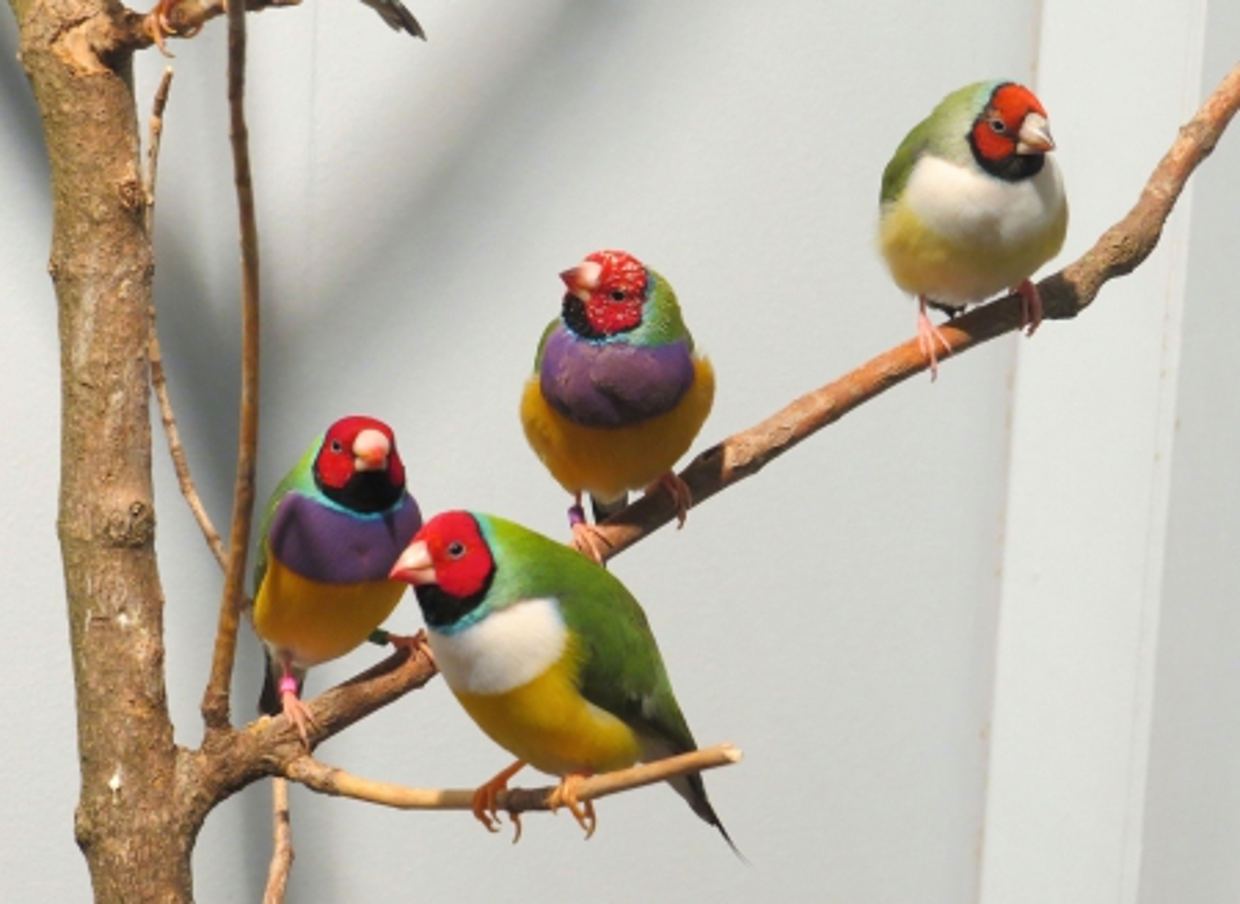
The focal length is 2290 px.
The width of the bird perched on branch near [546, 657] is 5.5 cm.
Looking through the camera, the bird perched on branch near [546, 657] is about 63.0 cm away.
